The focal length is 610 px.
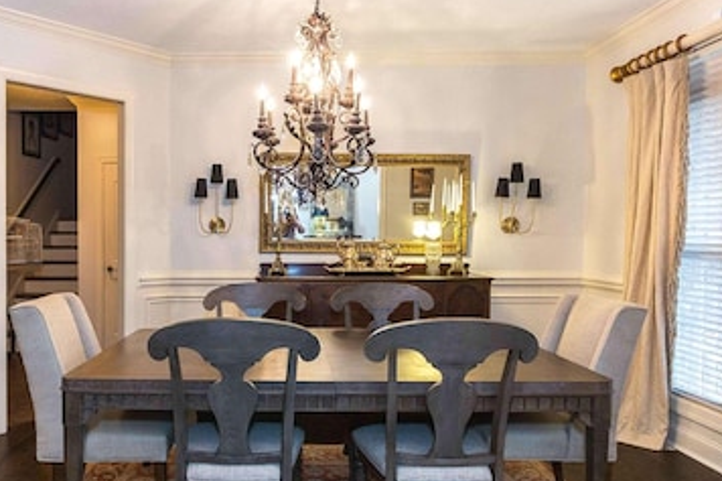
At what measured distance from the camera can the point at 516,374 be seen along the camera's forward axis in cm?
234

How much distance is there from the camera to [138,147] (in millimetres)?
4184

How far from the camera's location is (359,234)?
15.2 ft

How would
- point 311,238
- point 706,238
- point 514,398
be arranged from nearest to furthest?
1. point 514,398
2. point 706,238
3. point 311,238

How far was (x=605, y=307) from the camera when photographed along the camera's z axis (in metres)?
2.77

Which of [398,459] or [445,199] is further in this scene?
[445,199]

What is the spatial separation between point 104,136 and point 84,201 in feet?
2.14

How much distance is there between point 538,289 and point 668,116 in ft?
5.22

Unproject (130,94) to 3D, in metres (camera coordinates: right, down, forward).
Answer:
(-1.65, -1.05, 4.09)

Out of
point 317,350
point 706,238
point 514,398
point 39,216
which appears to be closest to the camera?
point 317,350

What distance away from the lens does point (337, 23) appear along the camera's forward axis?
384cm

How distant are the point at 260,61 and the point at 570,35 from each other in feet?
7.10

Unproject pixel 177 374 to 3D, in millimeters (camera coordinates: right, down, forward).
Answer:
(-615, 444, 1963)

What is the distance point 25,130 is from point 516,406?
6.39 meters

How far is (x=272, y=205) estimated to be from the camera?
452cm

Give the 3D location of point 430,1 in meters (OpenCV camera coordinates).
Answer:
(0.38, -1.38, 3.54)

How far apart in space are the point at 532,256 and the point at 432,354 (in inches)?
119

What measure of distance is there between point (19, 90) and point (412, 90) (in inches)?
115

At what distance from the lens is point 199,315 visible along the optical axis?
442cm

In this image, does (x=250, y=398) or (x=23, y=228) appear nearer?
(x=250, y=398)

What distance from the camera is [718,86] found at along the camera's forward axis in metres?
3.58

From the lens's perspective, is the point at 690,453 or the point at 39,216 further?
the point at 39,216

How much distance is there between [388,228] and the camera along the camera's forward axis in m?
4.65
